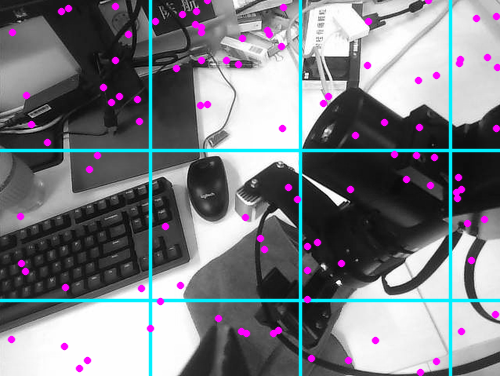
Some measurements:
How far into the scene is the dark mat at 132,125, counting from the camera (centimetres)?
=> approx. 64.5 cm
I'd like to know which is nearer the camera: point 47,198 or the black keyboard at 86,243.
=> the black keyboard at 86,243
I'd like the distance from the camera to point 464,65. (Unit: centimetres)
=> approx. 58.7 cm
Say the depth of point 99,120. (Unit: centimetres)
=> approx. 66.3 cm
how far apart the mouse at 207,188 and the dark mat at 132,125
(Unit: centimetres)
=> approx. 21.7 cm
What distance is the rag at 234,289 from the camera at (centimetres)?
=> approx. 46.4 cm
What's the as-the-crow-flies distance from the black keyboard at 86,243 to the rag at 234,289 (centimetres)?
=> approx. 23.0 cm
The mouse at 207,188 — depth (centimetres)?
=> approx. 53.1 cm
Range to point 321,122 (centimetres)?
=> approx. 23.3 cm
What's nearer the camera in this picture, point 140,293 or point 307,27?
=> point 140,293
